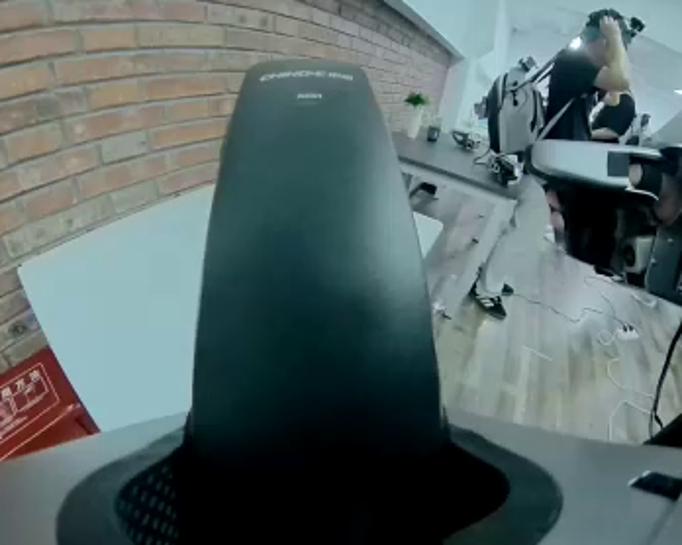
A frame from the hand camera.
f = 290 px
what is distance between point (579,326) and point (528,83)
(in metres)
1.519
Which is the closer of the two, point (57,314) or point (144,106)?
point (57,314)
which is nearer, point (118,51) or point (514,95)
point (118,51)
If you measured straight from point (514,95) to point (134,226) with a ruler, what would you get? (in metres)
1.616
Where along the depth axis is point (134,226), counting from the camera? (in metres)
0.553
